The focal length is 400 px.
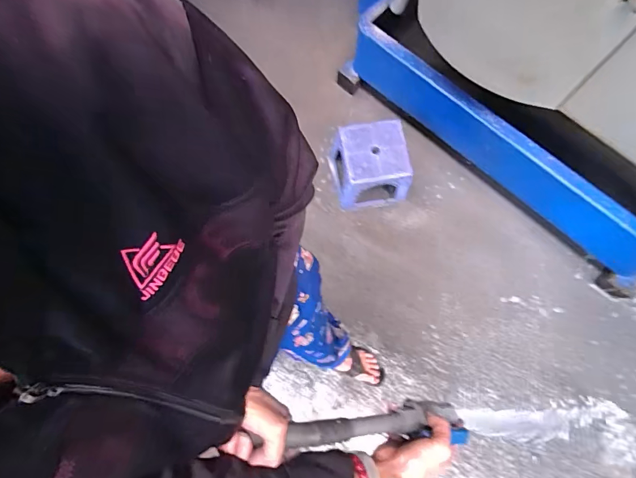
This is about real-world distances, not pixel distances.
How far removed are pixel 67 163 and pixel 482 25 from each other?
43.98 inches

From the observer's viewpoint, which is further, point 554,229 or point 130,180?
point 554,229

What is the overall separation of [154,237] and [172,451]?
16.6cm

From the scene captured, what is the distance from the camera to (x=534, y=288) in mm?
1423

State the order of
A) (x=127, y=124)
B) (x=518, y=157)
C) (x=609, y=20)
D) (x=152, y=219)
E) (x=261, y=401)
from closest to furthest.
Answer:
1. (x=127, y=124)
2. (x=152, y=219)
3. (x=261, y=401)
4. (x=609, y=20)
5. (x=518, y=157)

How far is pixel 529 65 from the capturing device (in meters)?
1.00

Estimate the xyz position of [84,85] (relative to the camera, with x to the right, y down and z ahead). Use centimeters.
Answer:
(-8.9, -5.9, 15.1)

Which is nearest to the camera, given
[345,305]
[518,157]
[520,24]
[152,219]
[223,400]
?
[152,219]

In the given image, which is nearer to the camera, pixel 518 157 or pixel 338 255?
pixel 518 157

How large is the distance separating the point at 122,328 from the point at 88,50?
13.6 cm

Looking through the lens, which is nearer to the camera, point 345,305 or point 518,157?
point 518,157

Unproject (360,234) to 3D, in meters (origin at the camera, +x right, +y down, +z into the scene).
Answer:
(0.157, -0.016, 1.473)

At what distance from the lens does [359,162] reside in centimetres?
132.3

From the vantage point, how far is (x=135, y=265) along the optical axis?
0.20m

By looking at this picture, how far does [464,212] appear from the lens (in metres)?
1.51

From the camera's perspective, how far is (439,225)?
1.50 meters

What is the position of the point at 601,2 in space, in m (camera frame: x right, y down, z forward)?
(0.571, -0.475, 0.797)

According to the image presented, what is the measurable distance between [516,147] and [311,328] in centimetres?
92.3

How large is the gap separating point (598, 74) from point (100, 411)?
3.787 feet

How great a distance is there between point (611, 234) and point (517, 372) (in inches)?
21.16

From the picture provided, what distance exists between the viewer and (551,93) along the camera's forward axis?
1044mm

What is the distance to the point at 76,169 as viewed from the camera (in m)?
0.16

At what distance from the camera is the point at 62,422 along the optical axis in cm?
20.6
